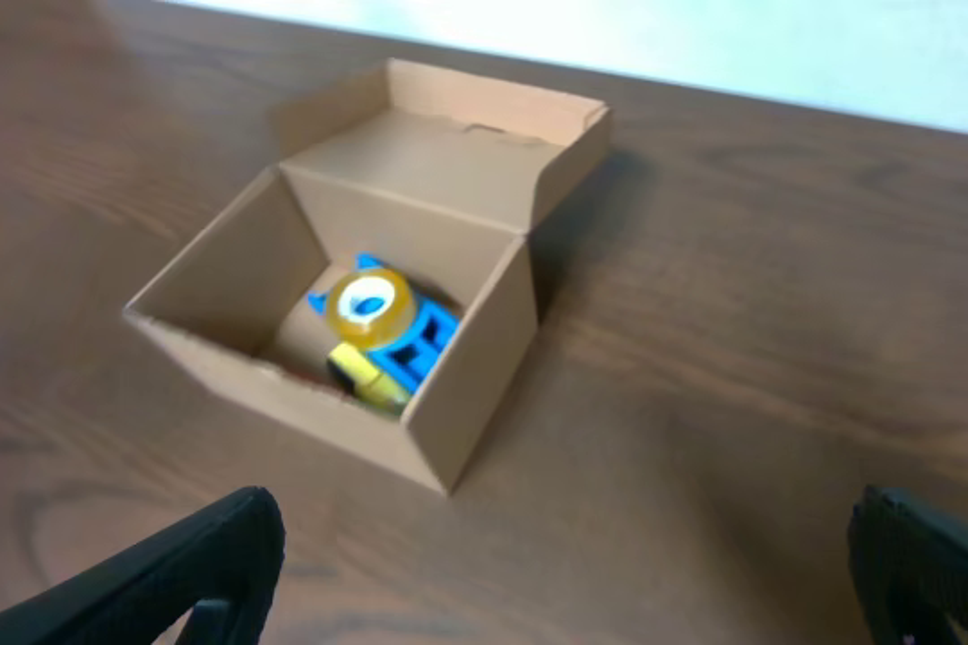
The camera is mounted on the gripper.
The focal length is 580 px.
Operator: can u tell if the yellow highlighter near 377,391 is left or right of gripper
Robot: Confirmed: left.
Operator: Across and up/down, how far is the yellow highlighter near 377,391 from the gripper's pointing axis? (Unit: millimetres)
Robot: Move 120 mm left and 127 mm down.
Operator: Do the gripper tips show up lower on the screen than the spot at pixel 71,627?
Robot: No.
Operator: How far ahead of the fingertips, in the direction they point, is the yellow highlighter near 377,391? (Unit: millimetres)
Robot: 249 mm along the approach axis.
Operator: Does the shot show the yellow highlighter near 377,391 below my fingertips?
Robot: No.
